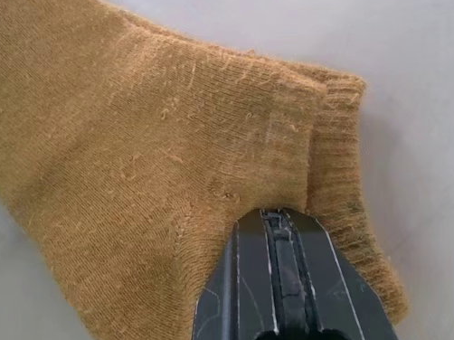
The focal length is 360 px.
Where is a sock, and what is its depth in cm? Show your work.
Position in the image: (126, 137)
Edge pixels: (0, 198), (355, 130)
Apparent size = √((355 - 0)² + (198 - 130)²) = 361 px
Physical size ≈ 10.8 cm
Depth = focal length × physical size / apparent size = 360 × 10.8 / 361 = 10.8 cm
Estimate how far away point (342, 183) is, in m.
0.09
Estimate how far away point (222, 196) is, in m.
0.10
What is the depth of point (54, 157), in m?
0.11
